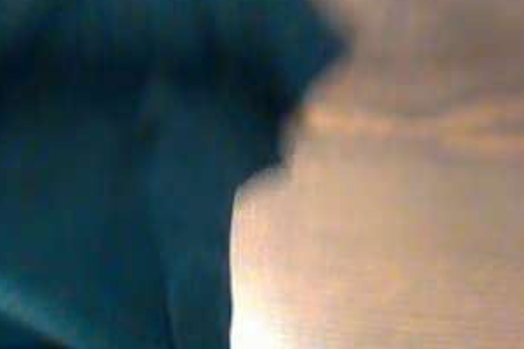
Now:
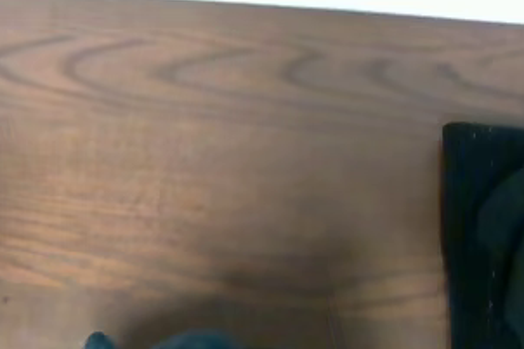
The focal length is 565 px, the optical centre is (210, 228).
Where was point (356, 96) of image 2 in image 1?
out of view
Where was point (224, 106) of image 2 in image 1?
out of view
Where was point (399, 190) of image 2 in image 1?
out of view
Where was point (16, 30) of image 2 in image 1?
out of view
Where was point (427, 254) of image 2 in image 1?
out of view
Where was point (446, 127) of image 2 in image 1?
out of view
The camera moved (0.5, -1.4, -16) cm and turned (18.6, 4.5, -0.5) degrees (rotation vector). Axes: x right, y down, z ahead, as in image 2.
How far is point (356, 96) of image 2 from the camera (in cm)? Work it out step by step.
Same point in image 1: out of view, so can't triangulate
Depth by eye ~ 59.7 cm
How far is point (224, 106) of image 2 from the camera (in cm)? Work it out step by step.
Same point in image 1: out of view, so can't triangulate
Depth by eye ~ 59.7 cm
